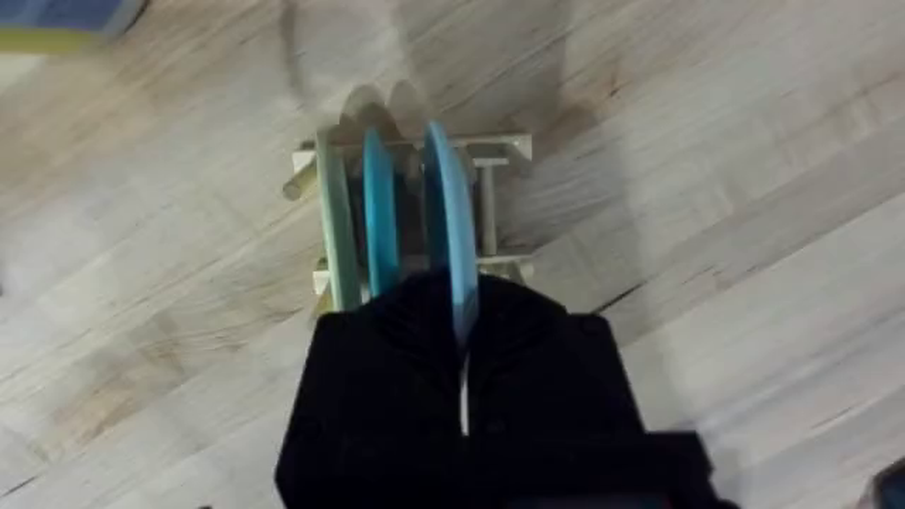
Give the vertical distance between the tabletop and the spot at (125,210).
0 millimeters
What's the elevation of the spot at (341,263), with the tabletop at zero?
120 millimeters
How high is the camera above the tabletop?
289 millimeters
